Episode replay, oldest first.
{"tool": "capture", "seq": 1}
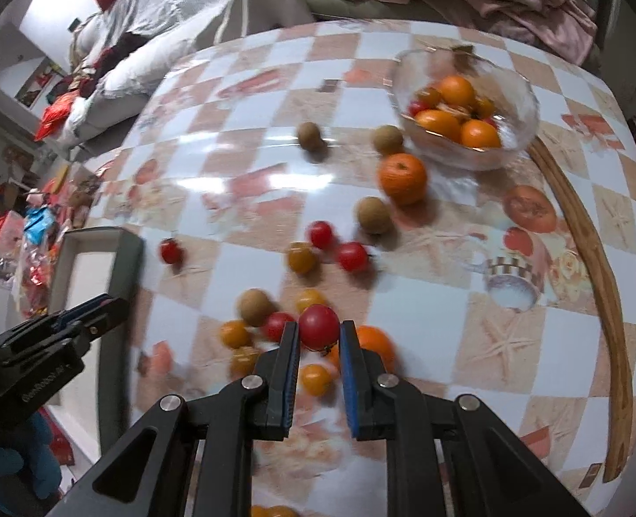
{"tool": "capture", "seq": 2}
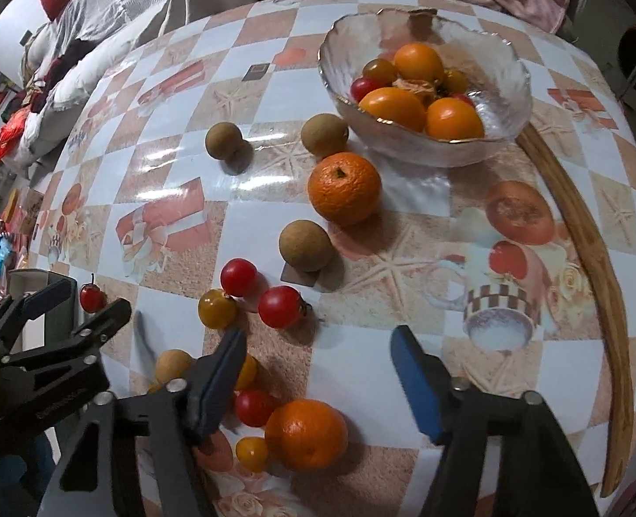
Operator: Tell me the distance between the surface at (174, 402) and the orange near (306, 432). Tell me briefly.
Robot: roughly 58 millimeters
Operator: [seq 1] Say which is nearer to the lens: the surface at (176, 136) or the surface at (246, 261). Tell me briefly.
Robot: The surface at (246, 261) sits closer.
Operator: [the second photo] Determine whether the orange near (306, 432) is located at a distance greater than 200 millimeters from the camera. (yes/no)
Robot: No.
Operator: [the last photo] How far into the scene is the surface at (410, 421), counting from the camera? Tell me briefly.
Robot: That's 115 millimeters.
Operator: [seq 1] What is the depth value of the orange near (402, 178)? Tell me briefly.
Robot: It's about 167 millimeters away.
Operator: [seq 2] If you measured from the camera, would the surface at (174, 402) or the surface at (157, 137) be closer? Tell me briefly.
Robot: the surface at (174, 402)
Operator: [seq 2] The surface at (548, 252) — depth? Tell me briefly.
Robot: Estimated at 118 millimeters.
